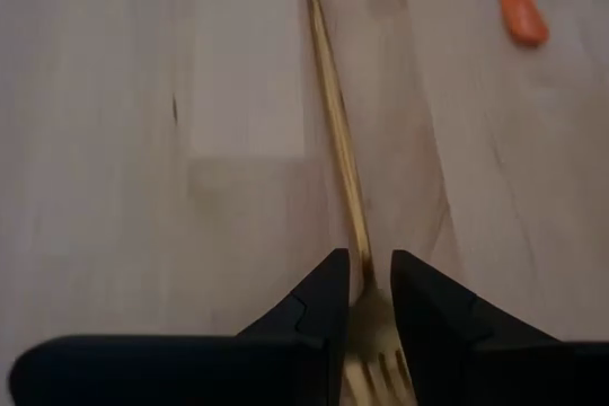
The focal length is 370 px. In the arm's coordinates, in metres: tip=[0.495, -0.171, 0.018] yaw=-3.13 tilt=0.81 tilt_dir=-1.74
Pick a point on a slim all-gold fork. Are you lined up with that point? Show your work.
Slim all-gold fork: pixel (338, 124)
Where the gripper would land if it went straight down: (365, 280)
Gap right in the picture ≈ -0.010 m
Gap up in the picture ≈ 0.059 m
Picture right, in the arm's axes = (cos(yaw), sin(yaw)) = (cos(-3.13), sin(-3.13)) = (-1.000, -0.012)
Picture up, in the arm's axes = (-sin(yaw), cos(yaw)) = (0.012, -1.000)
Move = gap right × picture right + gap up × picture up = -0.010 × (-1.000, -0.012) + 0.059 × (0.012, -1.000) = (0.011, -0.059) m
Goal = tip + move = (0.495, -0.171) + (0.011, -0.059) = (0.506, -0.230) m
Distance to move = √(0.011² + (-0.059)²) = 0.060 m
Lined up (within 0.02 m)? 0.060 ≥ 0.02, so no
